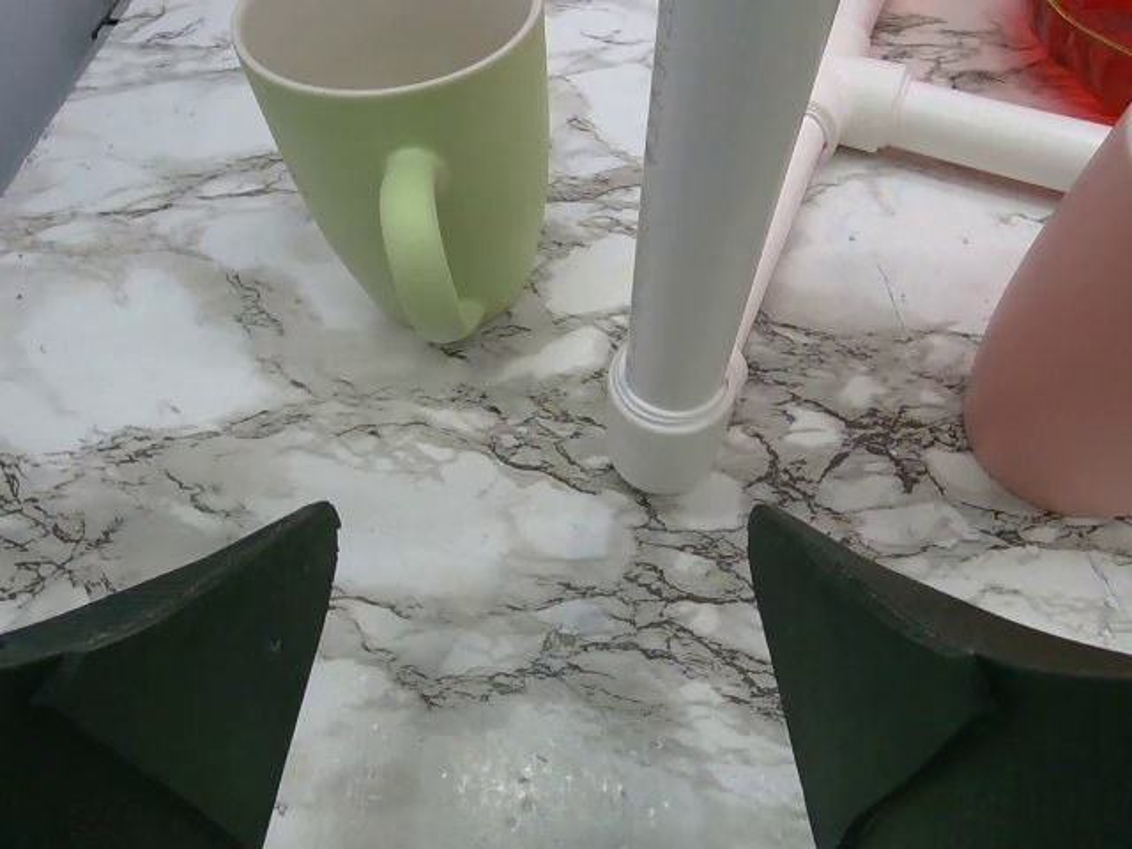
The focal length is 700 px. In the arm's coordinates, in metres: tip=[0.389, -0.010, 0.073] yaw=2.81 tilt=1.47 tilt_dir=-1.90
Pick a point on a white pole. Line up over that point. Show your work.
White pole: at (708, 230)
Going straight down, the gripper lands at: (551, 615)
Error right in the image ≈ 0.033 m
Error up in the image ≈ 0.031 m
Image right, in the arm's axes = (cos(yaw), sin(yaw)) = (cos(2.81), sin(2.81)) = (-0.946, 0.326)
Image up, in the arm's axes = (-sin(yaw), cos(yaw)) = (-0.326, -0.946)
Move = error right × image right + error up × image up = 0.033 × (-0.946, 0.326) + 0.031 × (-0.326, -0.946) = (-0.041, -0.019) m
New position = tip + move = (0.389, -0.010) + (-0.041, -0.019) = (0.348, -0.029) m
Length of the move = √((-0.041)² + (-0.019)²) = 0.045 m
Lined up to begin with (within 0.02 m)? 0.045 ≥ 0.02, so no
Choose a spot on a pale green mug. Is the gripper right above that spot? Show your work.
Pale green mug: at (398, 142)
Going straight down, the gripper lands at: (551, 615)
Error right in the image ≈ -0.035 m
Error up in the image ≈ 0.085 m
Image right, in the arm's axes = (cos(yaw), sin(yaw)) = (cos(2.81), sin(2.81)) = (-0.946, 0.326)
Image up, in the arm's axes = (-sin(yaw), cos(yaw)) = (-0.326, -0.946)
Move = error right × image right + error up × image up = -0.035 × (-0.946, 0.326) + 0.085 × (-0.326, -0.946) = (0.005, -0.092) m
New position = tip + move = (0.389, -0.010) + (0.005, -0.092) = (0.394, -0.102) m
Length of the move = √(0.005² + (-0.092)²) = 0.092 m
Lined up (within 0.02 m)? 0.092 ≥ 0.02, so no
